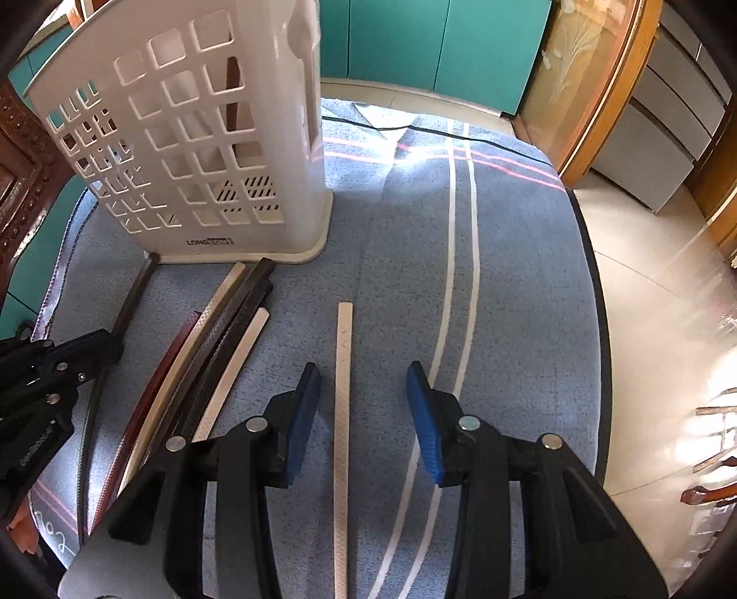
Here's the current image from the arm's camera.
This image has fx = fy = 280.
Q1. Range to the single pale cream chopstick at (343,391)?
A1. 12 cm.

Q2. What is the Euclidean distance between the blue cloth at (506,276) and the single pale cream chopstick at (343,391)?
A2. 10 cm.

Q3. What's the distance to the blue cloth at (506,276) from the camera position?
A3. 14 cm.

